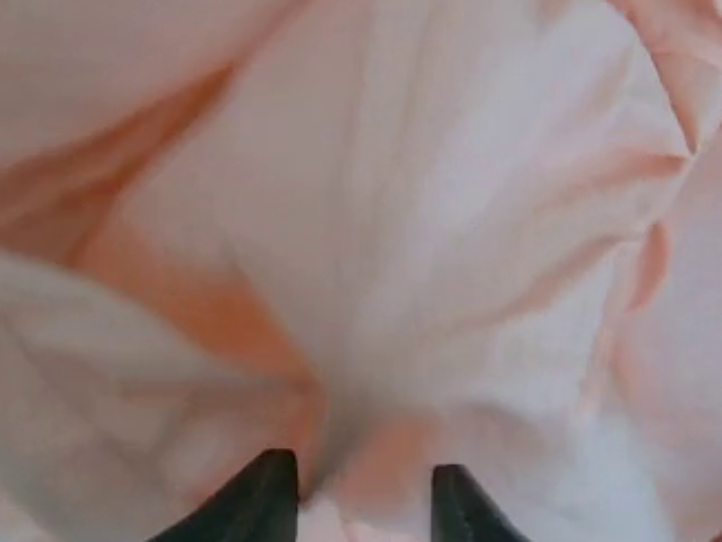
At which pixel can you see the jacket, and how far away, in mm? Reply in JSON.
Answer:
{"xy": [572, 234], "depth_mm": 228}

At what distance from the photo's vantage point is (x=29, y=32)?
0.185 m

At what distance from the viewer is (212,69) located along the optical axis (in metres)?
0.203

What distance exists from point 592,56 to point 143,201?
0.116m

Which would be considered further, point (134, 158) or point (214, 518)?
point (134, 158)

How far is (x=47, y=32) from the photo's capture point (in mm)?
186

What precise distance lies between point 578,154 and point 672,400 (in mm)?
130

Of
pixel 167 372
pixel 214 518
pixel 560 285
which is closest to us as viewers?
pixel 214 518

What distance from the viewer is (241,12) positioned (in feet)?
0.660

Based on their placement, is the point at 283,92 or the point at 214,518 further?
the point at 283,92

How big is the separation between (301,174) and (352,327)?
35 mm

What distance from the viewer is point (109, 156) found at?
7.86 inches

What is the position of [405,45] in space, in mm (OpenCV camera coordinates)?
(10, -49, 197)

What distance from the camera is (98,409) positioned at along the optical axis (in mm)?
187

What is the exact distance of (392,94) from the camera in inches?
7.66

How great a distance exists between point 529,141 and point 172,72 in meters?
0.085

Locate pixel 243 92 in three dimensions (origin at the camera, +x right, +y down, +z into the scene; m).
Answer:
(-0.026, -0.039, 0.197)

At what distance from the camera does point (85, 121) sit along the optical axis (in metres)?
0.195
